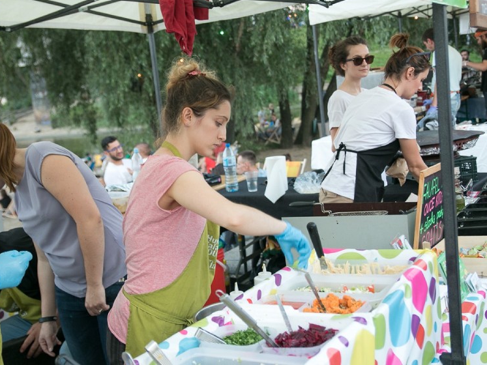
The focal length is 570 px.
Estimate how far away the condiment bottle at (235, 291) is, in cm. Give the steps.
Endpoints: (234, 282), (242, 294)
Actual size ≈ 5.7 cm
Size in the image = √((242 − 234)² + (294 − 282)²) = 14 px
Distance = focal length × actual size ÷ size in the image = 570 × 5.7 ÷ 14 = 232.1 cm
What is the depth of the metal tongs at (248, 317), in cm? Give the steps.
Endpoints: (217, 290), (276, 347)
Actual size ≈ 21.4 cm
Size in the image = √((276 − 217)² + (347 − 290)²) = 82 px
Distance = focal length × actual size ÷ size in the image = 570 × 21.4 ÷ 82 = 148.8 cm
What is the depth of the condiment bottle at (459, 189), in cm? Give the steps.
Endpoints: (457, 166), (460, 210)
Actual size ≈ 25.3 cm
Size in the image = √((460 − 457)² + (210 − 166)²) = 44 px
Distance = focal length × actual size ÷ size in the image = 570 × 25.3 ÷ 44 = 327.8 cm
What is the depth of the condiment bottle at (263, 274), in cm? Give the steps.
Endpoints: (254, 284), (270, 272)
Actual size ≈ 9.1 cm
Size in the image = √((270 − 254)² + (284 − 272)²) = 20 px
Distance = focal length × actual size ÷ size in the image = 570 × 9.1 ÷ 20 = 259.4 cm
